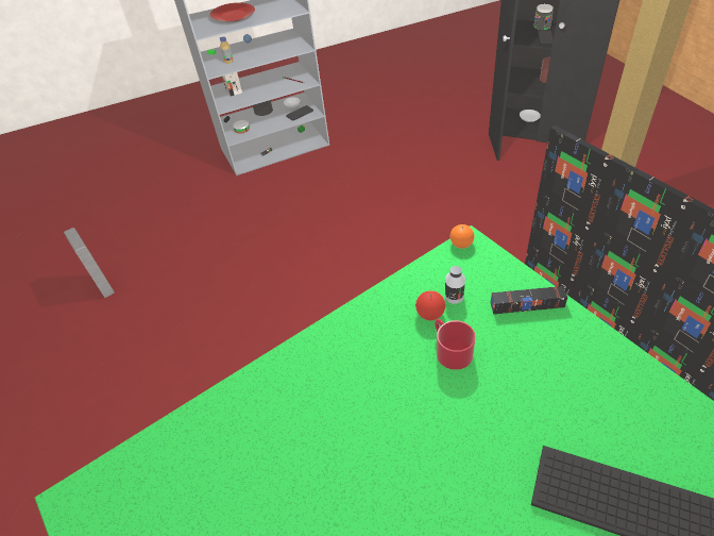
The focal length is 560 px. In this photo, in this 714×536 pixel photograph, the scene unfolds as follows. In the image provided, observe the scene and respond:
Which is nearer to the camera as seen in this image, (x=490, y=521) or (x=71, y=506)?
(x=490, y=521)

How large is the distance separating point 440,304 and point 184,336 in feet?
4.549

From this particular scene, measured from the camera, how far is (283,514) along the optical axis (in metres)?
1.146

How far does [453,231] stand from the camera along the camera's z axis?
5.208 ft

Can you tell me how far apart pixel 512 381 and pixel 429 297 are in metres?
0.288

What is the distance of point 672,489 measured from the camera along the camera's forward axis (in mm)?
1076

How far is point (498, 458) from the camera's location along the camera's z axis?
1.175m

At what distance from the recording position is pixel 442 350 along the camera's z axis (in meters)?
1.305

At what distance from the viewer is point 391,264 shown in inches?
102.00

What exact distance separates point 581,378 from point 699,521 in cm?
36.6

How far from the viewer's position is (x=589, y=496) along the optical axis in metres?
1.086

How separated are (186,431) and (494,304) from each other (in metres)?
0.793

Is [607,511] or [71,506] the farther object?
[71,506]

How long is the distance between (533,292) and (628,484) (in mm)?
505

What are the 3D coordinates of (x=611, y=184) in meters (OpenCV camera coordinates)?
(0.738, -0.241, 1.570)

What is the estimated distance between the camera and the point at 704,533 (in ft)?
3.333

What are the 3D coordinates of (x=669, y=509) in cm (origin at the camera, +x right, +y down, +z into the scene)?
(61.3, 47.4, 105.1)

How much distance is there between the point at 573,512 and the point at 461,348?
44.3cm

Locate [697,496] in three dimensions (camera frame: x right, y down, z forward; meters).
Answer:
(0.678, 0.455, 1.065)

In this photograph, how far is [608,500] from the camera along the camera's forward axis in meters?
1.079
